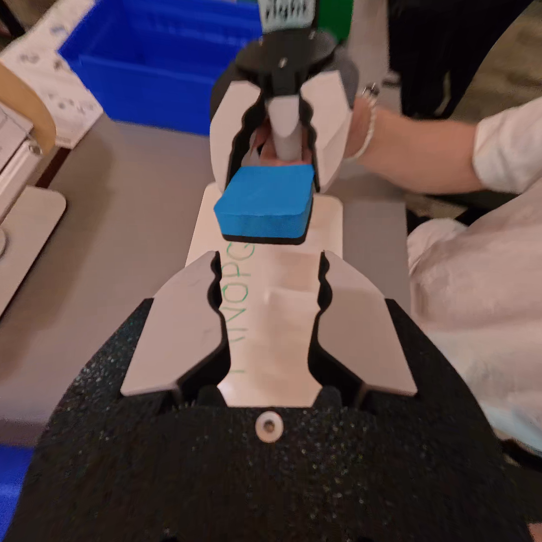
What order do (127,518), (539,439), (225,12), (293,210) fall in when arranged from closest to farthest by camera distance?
(127,518) < (293,210) < (539,439) < (225,12)

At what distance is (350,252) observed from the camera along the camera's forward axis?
354 millimetres

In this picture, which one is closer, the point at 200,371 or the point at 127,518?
the point at 127,518

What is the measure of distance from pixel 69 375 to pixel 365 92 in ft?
2.301

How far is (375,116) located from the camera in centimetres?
28.1

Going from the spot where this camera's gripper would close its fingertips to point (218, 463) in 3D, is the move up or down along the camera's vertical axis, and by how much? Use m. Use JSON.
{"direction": "down", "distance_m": 0.048}

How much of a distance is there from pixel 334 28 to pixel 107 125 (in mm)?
588

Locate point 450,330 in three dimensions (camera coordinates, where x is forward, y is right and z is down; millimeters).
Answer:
(296, 234, 78)

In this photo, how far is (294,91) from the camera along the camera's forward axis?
0.171 m

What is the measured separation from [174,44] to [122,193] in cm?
33.8

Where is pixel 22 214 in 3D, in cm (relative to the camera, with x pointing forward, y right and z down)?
(33.6, -36.7, -8.3)

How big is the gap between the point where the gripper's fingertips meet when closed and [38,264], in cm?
36.7

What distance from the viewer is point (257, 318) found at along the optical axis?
12.17 inches

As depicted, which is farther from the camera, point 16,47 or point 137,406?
point 16,47

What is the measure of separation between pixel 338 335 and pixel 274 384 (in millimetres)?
239

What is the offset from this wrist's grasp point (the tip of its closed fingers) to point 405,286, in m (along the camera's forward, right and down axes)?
(0.197, 0.202, 0.034)

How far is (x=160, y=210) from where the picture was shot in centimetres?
35.8

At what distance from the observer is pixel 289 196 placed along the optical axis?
0.378ft

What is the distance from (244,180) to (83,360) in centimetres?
30.5

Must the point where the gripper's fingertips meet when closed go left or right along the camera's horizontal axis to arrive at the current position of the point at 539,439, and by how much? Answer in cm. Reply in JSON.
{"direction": "right", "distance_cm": 31.5}

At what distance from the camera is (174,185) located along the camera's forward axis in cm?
37.6

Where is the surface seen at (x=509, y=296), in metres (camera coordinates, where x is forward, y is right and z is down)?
(0.259, 0.272, 0.029)

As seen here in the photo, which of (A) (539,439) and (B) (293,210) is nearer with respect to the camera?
(B) (293,210)

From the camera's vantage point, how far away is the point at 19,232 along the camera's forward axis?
32.6 cm

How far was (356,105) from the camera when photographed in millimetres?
246

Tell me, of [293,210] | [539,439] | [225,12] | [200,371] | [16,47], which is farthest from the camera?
[16,47]

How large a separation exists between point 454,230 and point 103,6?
0.723 metres
